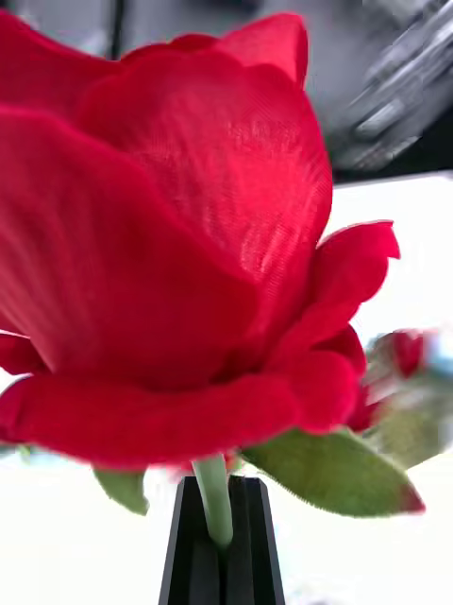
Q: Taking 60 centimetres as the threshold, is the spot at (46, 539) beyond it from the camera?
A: No
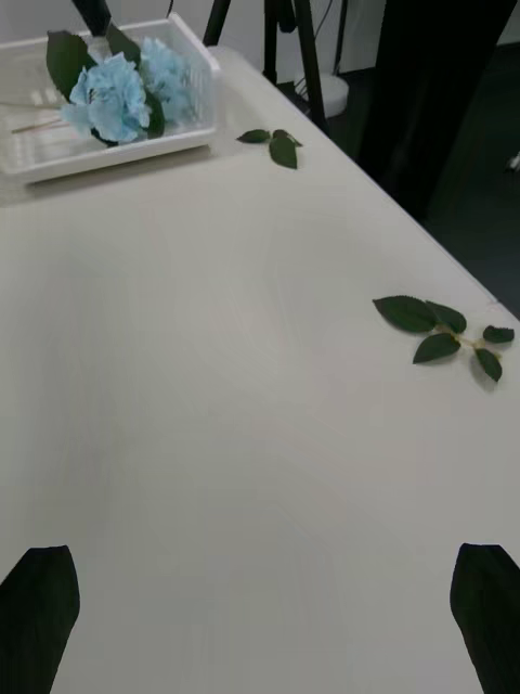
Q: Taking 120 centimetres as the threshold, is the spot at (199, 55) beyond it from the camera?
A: No
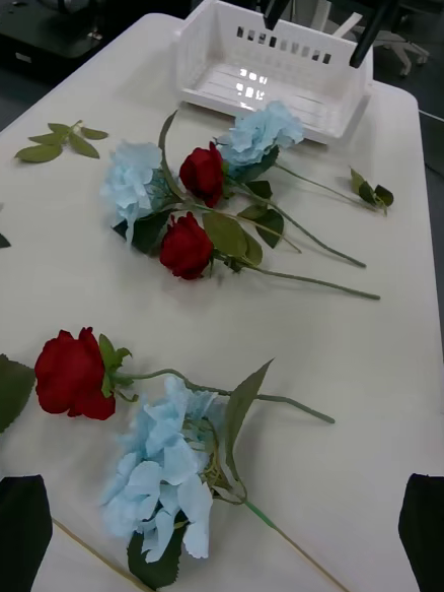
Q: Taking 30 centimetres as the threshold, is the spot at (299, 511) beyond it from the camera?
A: Yes
